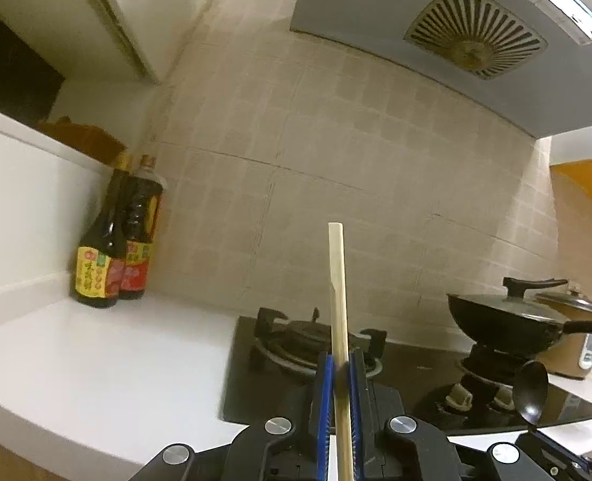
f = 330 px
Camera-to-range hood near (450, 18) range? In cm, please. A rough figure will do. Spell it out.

Fifty-seven centimetres.

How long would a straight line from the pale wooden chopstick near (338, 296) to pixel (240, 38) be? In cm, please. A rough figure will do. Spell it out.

Eighty-six centimetres.

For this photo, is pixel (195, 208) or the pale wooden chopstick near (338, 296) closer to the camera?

The pale wooden chopstick near (338, 296).

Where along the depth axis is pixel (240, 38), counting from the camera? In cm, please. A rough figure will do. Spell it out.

Seventy-six centimetres.

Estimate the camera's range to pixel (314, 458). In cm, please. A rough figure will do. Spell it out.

Six centimetres.

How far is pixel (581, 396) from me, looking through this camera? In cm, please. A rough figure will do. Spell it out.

Forty-seven centimetres.

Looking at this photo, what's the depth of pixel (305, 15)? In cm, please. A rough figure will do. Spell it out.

Seventy centimetres.

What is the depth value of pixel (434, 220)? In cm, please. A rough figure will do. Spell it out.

Eighty-three centimetres.

